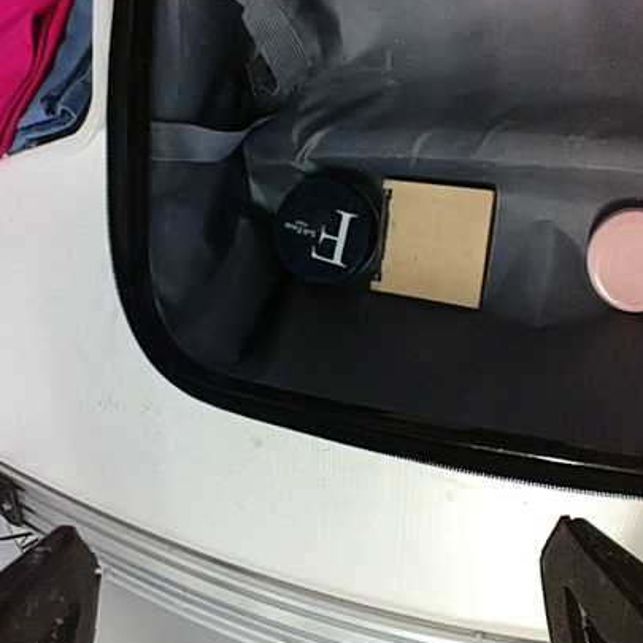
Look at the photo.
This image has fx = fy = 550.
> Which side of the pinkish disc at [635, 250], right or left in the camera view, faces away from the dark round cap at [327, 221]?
right
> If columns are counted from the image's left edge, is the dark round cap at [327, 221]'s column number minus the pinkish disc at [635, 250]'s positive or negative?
negative
